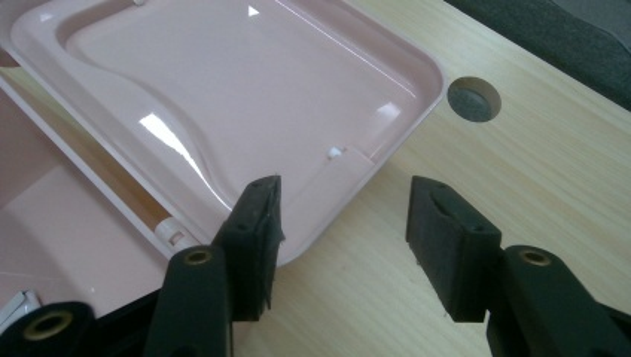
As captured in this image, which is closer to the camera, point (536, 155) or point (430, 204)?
point (430, 204)

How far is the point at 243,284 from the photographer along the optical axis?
0.07m

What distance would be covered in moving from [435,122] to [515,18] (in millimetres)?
1172

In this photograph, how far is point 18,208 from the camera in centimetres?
25.4

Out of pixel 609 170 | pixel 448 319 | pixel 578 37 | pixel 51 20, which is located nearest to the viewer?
pixel 51 20

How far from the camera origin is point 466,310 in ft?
0.24

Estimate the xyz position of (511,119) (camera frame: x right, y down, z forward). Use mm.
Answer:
(176, -53, 289)

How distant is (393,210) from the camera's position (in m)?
0.26

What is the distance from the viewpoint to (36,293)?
233 millimetres

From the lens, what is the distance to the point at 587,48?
43.63 inches

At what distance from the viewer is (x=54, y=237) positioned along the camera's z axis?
24.7 cm

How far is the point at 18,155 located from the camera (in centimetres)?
26.2

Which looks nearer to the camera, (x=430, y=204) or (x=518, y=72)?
(x=430, y=204)

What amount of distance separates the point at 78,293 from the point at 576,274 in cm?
37.1

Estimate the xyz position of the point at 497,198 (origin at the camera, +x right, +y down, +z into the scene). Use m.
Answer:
(0.149, 0.017, 0.263)

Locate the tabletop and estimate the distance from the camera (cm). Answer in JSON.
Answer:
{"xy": [471, 97], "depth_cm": 30.7}

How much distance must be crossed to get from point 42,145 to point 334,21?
256mm

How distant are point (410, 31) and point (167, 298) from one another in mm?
337
